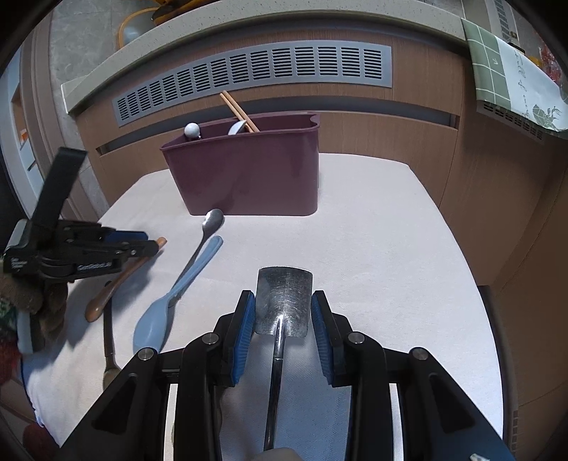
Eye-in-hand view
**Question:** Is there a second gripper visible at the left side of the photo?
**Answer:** Yes, a black gripper is reaching in from the left.

**Question:** How far is the maroon utensil holder at (249, 170) from me, looking through this camera? [inches] Just the number.
**Answer:** 8.7

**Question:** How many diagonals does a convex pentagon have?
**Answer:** A convex pentagon has five diagonals.

**Question:** How far does the camera sit from point (179, 332)? [inches] Just the number.
**Answer:** 6.2

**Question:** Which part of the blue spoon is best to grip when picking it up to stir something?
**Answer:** Its long, thin handle

**Question:** Work out how far the metal spatula at (284, 298) is from the camera's viewpoint. [inches] Just the number.
**Answer:** 4.8

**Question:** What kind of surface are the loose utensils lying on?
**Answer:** They are lying on a smooth white tabletop.

**Question:** Check whether the distance from the camera to the grey vent at (256, 71) is below 6 inches. Reply YES or NO.
**Answer:** NO

